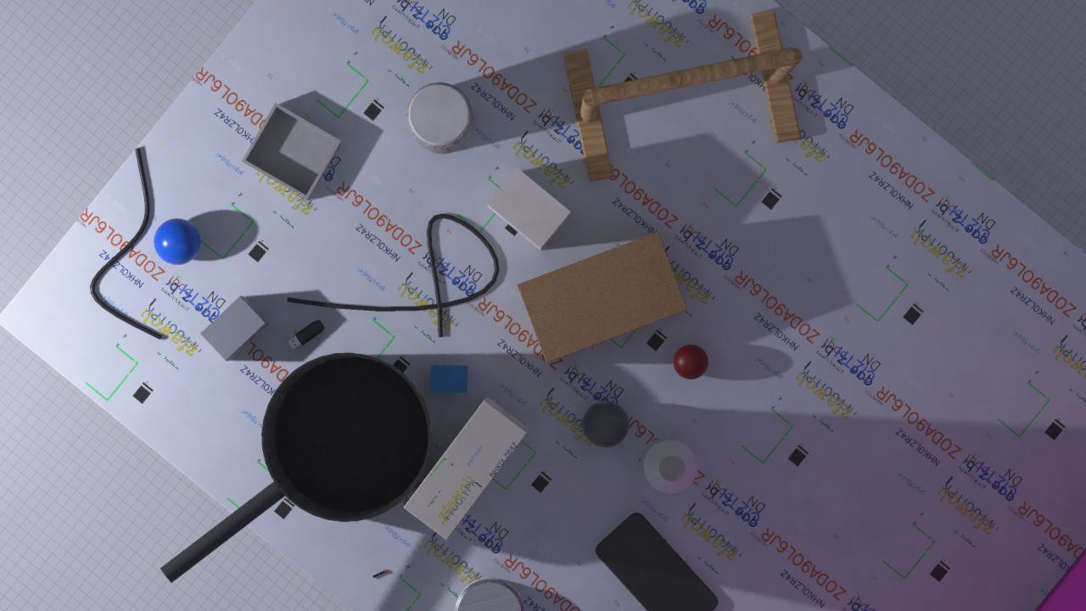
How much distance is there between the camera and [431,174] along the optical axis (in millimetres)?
3636

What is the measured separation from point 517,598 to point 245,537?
0.87 metres

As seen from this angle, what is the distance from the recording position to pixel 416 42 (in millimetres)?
3639

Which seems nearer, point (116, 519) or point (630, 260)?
point (630, 260)

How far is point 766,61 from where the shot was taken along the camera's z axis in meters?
3.37

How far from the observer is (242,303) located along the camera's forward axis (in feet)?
11.74

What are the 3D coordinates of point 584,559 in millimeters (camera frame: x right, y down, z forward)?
(50, 309, 3630)

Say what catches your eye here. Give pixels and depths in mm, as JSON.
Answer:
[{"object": "box", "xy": [467, 468], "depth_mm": 3414}, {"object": "ball", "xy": [605, 423], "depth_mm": 3576}]

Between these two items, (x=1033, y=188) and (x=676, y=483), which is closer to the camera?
(x=676, y=483)

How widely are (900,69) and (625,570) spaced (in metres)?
1.09

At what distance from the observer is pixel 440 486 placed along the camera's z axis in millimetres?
3414

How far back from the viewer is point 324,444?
362.8 centimetres

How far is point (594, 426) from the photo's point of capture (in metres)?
3.58

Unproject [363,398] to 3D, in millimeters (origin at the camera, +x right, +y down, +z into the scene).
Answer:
(-218, 113, 3628)

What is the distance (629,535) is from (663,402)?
167mm

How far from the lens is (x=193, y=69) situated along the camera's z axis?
4.38 meters

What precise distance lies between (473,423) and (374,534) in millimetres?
287
